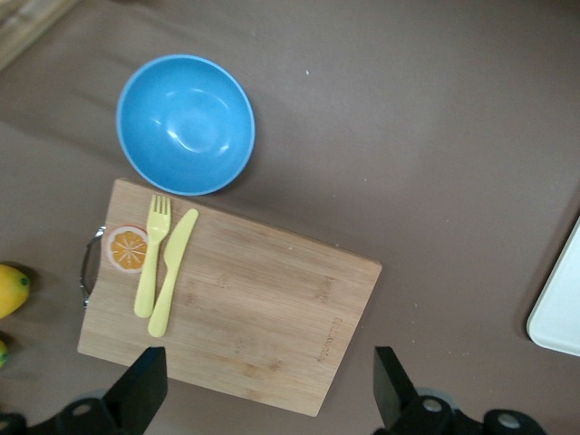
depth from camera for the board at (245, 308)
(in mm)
439 millimeters
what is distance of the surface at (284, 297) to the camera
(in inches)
17.2 inches
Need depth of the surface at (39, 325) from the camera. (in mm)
452 millimeters
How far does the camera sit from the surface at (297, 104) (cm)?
39.3 centimeters
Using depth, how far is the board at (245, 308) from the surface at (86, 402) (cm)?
33.8 centimeters
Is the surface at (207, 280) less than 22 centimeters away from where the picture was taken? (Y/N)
N
